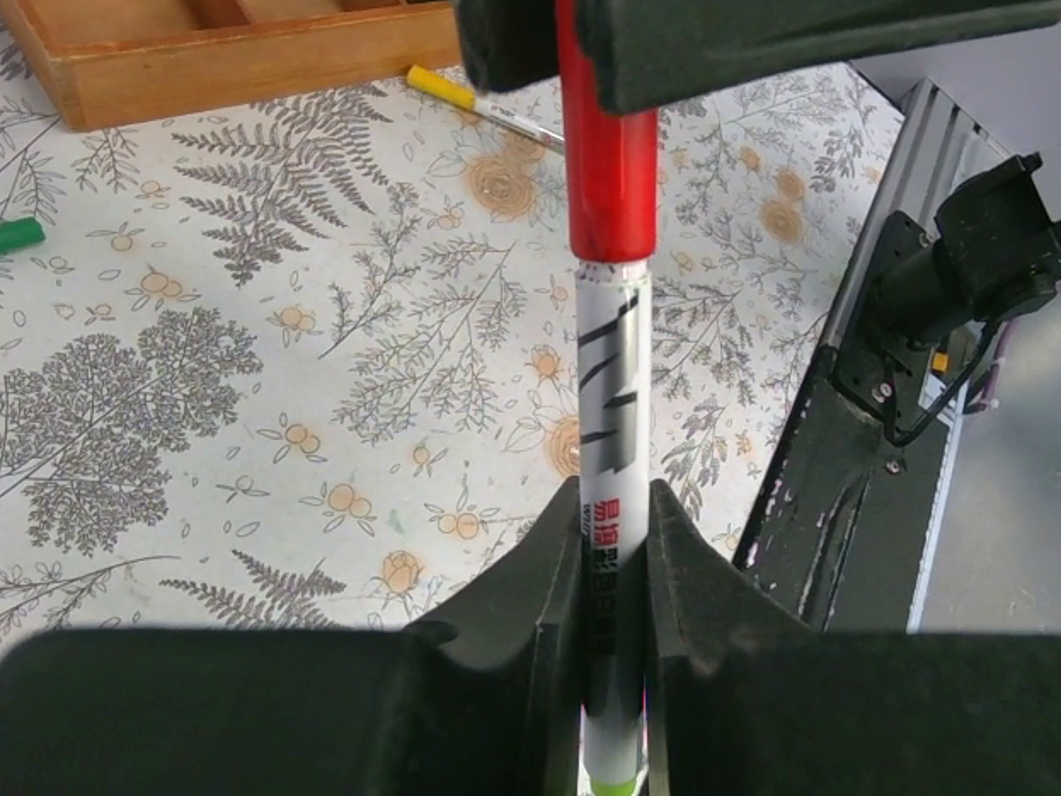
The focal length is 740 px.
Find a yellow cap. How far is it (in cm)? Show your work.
Pixel: (426, 80)
Edge pixels: (408, 73), (474, 101)
Apparent span = sqrt((474 - 408)**2 + (101 - 73)**2) = 72 px
True span ~ 4.1 cm
Depth = focal length * true span / apparent span = 740 * 4.1 / 72 = 42.1 cm
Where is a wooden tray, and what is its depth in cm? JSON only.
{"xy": [145, 46], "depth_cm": 32.8}
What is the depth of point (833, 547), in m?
0.46
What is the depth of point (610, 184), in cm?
8.5
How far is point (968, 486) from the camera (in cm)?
53.6
